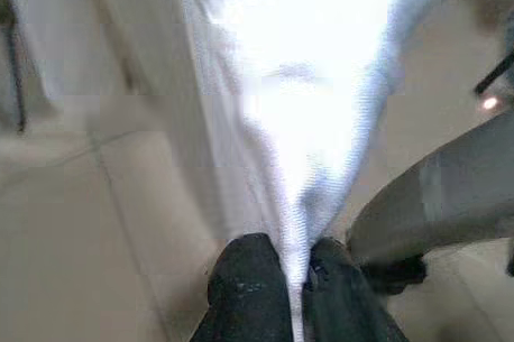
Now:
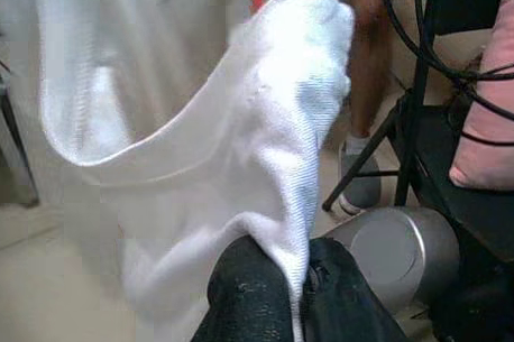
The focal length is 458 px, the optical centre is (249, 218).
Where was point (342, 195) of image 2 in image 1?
[504, 75]
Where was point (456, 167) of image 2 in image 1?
out of view
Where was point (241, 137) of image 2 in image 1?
moved
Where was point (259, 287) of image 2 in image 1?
on the gripper
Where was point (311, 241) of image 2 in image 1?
on the gripper
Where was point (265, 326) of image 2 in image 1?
on the gripper
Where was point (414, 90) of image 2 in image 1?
out of view
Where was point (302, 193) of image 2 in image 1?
moved
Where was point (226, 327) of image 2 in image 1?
on the gripper
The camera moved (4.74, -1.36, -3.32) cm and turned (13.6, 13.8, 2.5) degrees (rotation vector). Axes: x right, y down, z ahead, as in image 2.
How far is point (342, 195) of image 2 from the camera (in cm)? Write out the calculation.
Match in image 1: (504, 75)
Lens distortion: small
Without the rotation = (504, 75) rotated by (-13.6, -13.8, -2.5) degrees = (363, 189)
Shift in x = 363 - 342 = 21 px
Pixels from centre = 363 - 249 = 114 px
Depth = (focal length × move right - pixels from centre × move ahead) / shift = (458 × 4.74 - 114 × (-3.32)) / 21 = (2170.92 - (-378.48)) / 21 = 2549.4 / 21 = 121.4 cm
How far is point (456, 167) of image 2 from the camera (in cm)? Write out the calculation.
Match in image 1: out of view, so can't triangulate
Depth by eye ≈ 78.2 cm
